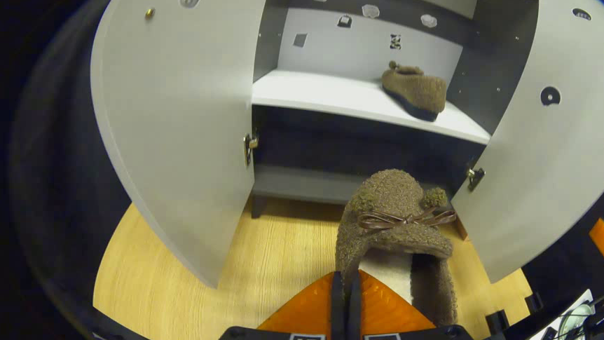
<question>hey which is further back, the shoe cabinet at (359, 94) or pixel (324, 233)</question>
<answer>pixel (324, 233)</answer>
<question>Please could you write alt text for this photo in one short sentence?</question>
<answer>A gripper is at a fuzzy brown slipper in front of an open cabinet with a similar slipper on its shelf.</answer>
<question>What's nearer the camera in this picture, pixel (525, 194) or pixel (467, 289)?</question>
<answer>pixel (525, 194)</answer>
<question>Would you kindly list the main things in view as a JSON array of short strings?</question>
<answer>["cabinet with open doors", "fuzzy brown slipper on the shelf", "fuzzy brown slipper with a bow", "orange and black gripper fingers", "light wood-look floor"]</answer>
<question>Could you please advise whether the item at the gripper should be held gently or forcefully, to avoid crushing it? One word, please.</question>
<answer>Gently</answer>
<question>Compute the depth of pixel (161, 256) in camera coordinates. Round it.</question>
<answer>~42cm</answer>
